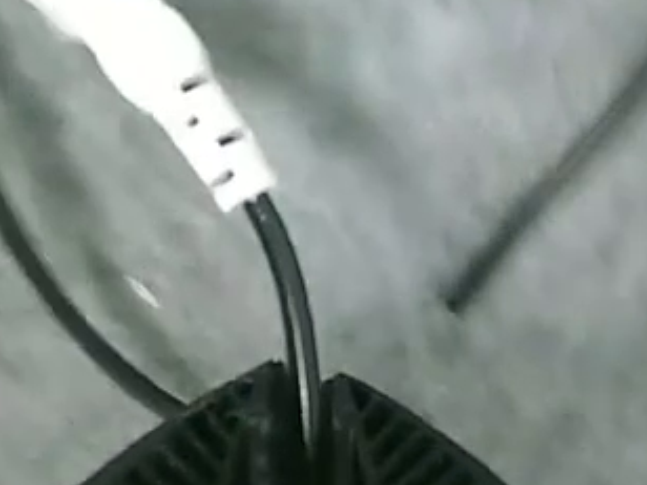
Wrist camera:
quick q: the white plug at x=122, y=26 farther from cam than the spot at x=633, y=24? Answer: No
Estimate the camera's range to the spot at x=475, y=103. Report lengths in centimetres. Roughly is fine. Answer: About 14cm.
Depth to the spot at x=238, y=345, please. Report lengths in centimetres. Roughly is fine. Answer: Looks like 15cm.
